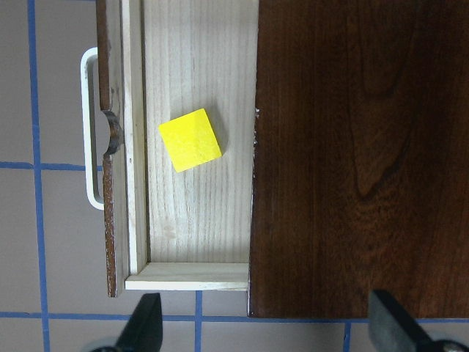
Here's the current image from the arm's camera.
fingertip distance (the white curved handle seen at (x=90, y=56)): 0.298 meters
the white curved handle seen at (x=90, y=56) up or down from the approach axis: up
